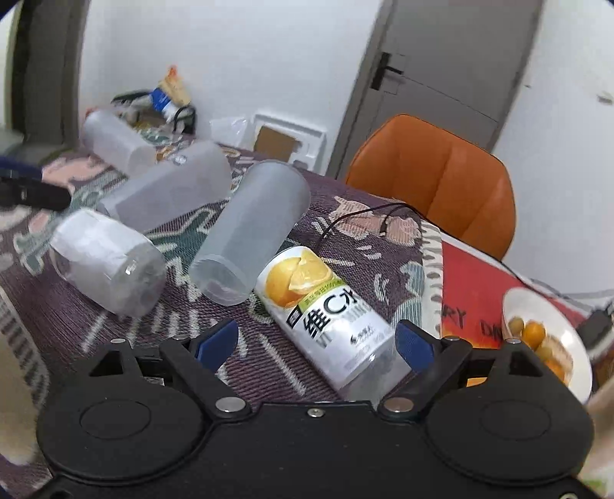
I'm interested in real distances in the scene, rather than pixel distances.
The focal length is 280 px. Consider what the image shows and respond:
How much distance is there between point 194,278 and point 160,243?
0.08 metres

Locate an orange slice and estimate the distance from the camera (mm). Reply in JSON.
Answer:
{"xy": [311, 274], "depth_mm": 207}

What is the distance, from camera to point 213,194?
1.040 feet

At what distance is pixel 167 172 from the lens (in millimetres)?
267

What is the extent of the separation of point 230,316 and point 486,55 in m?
1.74

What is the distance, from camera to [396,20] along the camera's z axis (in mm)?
1112

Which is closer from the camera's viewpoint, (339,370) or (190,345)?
(190,345)

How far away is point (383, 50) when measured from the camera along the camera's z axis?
4.047 feet

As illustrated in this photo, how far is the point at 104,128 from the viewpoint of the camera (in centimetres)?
33.8

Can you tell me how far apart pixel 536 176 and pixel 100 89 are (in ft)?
10.32

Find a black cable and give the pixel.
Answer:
[383, 227]

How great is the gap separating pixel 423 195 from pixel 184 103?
1.63 metres

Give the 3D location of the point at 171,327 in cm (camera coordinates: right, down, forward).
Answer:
(-11.4, 6.0, 20.2)

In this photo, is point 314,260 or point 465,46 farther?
point 465,46

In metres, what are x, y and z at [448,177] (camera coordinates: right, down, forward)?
(0.355, -0.199, 0.682)

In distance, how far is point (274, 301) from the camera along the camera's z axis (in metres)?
0.21

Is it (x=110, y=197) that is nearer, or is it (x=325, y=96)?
(x=110, y=197)

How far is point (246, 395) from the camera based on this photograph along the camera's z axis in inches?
7.04

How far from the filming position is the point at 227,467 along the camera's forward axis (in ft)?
0.12
